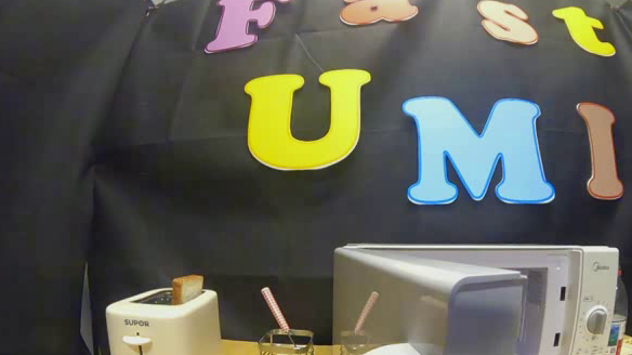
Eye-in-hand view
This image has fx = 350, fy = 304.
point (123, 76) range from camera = 97.6 cm
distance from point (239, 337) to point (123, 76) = 95.1 cm
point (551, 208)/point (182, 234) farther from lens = Point (182, 234)
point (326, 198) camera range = 77.8 cm
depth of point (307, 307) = 72.5 cm
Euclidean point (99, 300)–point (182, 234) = 34.8 cm
